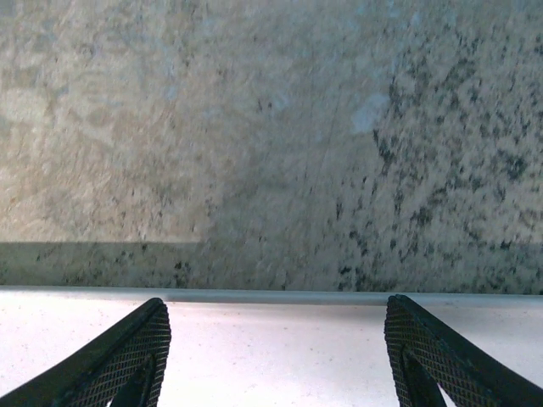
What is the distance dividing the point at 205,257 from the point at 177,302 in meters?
0.018

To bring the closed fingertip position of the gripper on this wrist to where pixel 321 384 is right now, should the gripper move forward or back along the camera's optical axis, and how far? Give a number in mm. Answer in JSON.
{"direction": "forward", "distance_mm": 19}

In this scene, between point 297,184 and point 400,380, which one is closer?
point 400,380

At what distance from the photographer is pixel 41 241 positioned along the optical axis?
0.119 meters

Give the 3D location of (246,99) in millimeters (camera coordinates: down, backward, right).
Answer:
(-34, -111, -8)

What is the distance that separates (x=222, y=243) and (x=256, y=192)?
0.021m

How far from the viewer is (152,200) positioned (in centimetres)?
11.4

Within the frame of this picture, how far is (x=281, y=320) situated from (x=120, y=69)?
104 millimetres

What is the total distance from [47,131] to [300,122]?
0.300 ft

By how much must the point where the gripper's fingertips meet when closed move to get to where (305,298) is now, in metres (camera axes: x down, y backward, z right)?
(-0.001, -0.014, 0.010)

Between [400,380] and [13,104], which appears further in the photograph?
[13,104]

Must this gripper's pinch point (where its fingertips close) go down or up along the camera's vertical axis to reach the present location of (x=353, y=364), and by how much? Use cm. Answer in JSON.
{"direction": "down", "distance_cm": 2.4}

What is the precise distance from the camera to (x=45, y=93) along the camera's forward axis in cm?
11.9

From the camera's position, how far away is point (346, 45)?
0.107 metres

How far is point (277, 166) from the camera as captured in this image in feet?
0.362

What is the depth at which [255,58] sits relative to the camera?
0.110 meters

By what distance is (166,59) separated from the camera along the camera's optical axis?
11.4 centimetres

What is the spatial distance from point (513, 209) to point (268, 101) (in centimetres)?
8.5

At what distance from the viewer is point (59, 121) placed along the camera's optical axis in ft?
0.388

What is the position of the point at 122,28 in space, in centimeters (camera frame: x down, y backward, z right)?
(-6.1, -11.5, -5.2)

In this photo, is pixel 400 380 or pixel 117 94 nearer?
pixel 400 380

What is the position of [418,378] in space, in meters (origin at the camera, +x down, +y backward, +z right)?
(0.043, -0.080, 0.036)

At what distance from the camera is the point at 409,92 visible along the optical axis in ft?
0.346

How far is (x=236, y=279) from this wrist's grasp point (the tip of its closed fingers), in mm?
23

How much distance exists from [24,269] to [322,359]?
11.3 centimetres
